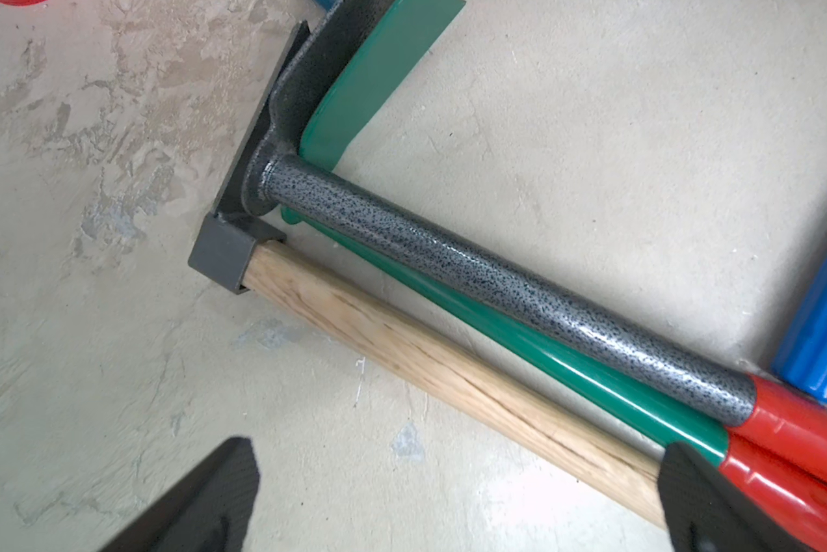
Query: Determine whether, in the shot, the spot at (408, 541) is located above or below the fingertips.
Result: below
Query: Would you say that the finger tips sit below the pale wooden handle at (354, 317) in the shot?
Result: yes
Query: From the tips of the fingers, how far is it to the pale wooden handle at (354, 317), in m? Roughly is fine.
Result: approximately 0.13m
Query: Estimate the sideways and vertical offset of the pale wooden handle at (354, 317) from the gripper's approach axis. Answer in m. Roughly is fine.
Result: 0.05m to the left; 0.05m down
